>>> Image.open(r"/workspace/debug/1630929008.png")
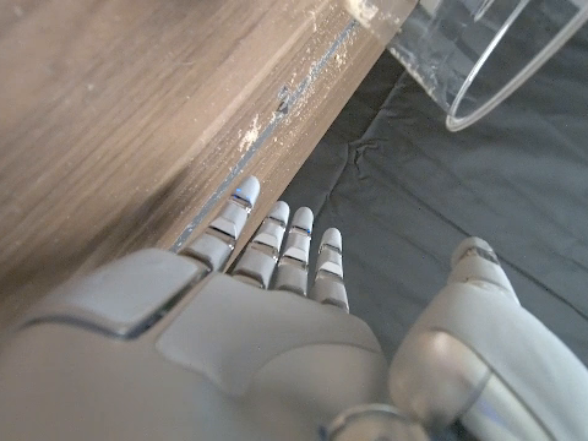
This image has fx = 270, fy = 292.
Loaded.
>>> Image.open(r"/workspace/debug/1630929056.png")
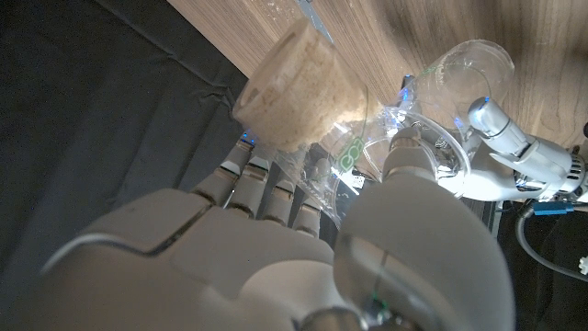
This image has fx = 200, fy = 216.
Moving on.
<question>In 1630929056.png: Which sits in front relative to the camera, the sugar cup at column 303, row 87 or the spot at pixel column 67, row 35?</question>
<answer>The sugar cup at column 303, row 87.</answer>
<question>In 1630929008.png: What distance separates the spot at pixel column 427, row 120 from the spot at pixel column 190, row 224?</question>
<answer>It comes to 60.8 cm.</answer>
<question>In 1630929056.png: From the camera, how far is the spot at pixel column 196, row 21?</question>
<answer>Approximately 41.9 cm.</answer>
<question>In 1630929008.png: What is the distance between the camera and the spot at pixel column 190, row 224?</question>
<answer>It's roughly 26.0 cm from the lens.</answer>
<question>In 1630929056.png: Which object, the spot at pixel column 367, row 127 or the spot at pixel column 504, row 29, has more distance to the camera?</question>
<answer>The spot at pixel column 504, row 29 is further.</answer>
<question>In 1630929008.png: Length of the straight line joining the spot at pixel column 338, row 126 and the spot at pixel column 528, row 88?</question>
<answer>About 56.4 cm, straight-line.</answer>
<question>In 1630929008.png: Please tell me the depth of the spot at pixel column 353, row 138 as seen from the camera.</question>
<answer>Approximately 60.8 cm.</answer>
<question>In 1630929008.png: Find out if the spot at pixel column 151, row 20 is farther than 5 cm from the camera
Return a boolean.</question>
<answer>True</answer>
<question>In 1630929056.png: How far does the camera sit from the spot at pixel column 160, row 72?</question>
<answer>About 41.3 cm.</answer>
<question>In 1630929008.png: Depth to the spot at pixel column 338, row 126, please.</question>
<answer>61.2 cm from the camera.</answer>
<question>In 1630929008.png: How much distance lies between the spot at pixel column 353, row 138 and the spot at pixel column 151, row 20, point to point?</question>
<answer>~53.6 cm</answer>
